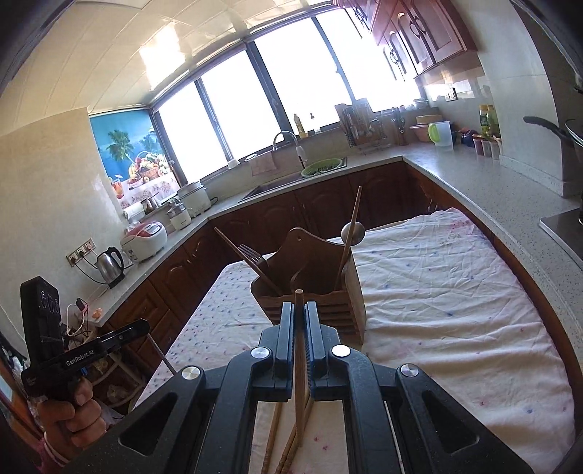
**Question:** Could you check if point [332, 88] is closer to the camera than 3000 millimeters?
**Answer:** yes

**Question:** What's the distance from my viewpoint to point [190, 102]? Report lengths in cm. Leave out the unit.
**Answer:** 182.1

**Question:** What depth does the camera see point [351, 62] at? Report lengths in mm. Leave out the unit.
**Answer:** 1406

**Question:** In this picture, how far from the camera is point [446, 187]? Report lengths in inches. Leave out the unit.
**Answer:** 23.1

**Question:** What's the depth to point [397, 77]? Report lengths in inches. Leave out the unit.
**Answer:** 46.9

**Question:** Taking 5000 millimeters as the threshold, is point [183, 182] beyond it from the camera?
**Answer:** no

